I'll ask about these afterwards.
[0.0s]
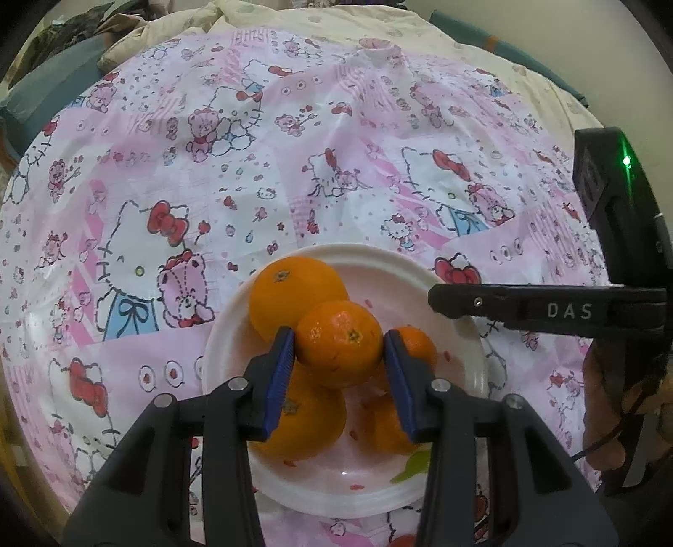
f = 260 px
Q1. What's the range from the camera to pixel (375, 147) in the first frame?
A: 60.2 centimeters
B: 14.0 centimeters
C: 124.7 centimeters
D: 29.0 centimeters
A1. D: 29.0 centimeters

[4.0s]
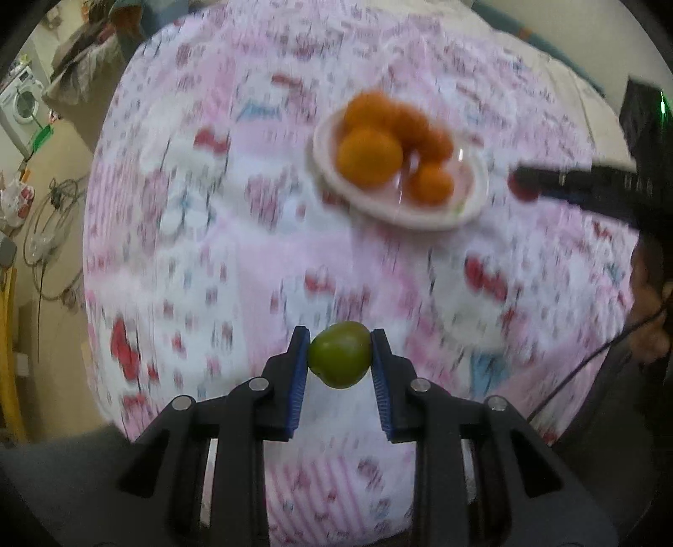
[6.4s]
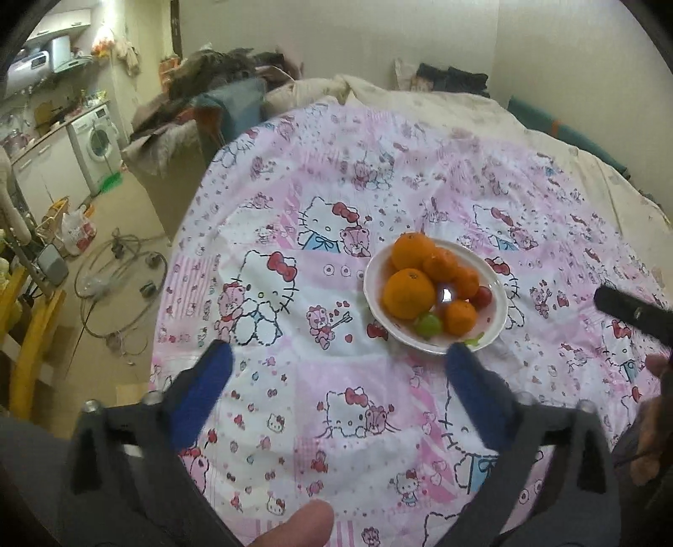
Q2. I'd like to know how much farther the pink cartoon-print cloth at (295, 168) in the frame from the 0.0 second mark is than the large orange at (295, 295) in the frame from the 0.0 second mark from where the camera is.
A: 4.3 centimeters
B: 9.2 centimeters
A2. B: 9.2 centimeters

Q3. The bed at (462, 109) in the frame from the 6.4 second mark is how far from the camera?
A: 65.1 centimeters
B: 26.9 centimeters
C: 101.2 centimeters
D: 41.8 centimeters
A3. C: 101.2 centimeters

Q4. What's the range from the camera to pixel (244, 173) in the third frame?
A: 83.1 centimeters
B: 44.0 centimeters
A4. B: 44.0 centimeters

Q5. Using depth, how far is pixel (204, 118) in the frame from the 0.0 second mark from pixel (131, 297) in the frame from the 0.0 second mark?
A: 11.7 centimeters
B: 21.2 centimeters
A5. B: 21.2 centimeters

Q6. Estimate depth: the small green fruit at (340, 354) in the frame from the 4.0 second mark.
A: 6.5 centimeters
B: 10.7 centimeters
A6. B: 10.7 centimeters

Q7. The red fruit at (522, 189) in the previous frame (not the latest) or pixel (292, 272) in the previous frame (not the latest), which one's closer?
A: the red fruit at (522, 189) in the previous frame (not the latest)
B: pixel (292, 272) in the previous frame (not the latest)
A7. A: the red fruit at (522, 189) in the previous frame (not the latest)

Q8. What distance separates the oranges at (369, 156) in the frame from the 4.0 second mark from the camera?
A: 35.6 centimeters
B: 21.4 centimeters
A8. B: 21.4 centimeters

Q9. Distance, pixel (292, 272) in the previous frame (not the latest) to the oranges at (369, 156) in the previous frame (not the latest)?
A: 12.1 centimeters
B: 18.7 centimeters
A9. A: 12.1 centimeters

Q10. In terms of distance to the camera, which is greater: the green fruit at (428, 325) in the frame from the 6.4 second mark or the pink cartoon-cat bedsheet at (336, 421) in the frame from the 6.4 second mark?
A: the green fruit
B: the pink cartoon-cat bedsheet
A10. A: the green fruit

